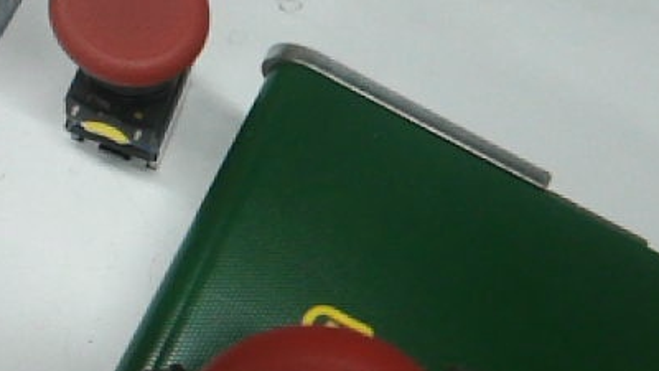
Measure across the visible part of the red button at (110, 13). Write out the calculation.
Real size ≈ 3.7 cm
Opposite edges: (50, 13), (208, 13)
Size in the image = 208 − 50 = 158 px
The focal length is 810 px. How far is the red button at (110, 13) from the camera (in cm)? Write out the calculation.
Distance = focal length × real size / size in the image = 810 × 3.7 / 158 = 19.0 cm
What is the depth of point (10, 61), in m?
0.264
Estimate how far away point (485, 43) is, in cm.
30.1
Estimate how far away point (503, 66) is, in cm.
30.0
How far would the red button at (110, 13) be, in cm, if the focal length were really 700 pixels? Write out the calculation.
Distance = focal length × real size / size in the image = 700 × 3.7 / 158 = 16.4 cm
